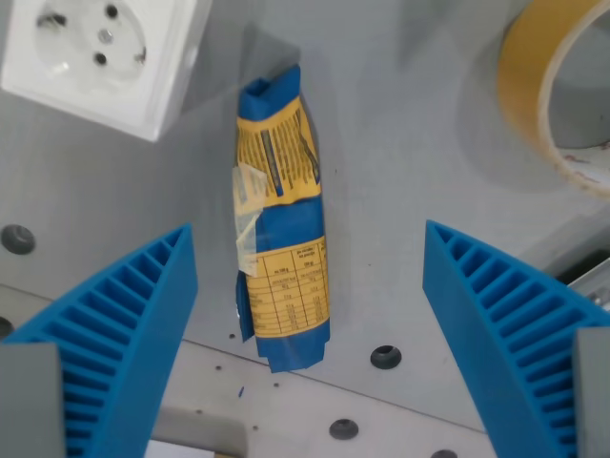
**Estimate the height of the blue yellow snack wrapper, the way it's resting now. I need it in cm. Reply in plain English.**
It stands 3.6 centimetres high.

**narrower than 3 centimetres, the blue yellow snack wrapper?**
no

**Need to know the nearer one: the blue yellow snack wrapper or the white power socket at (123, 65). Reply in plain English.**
Should be the white power socket.

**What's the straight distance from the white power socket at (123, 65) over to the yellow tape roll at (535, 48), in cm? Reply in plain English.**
roughly 16.2 centimetres

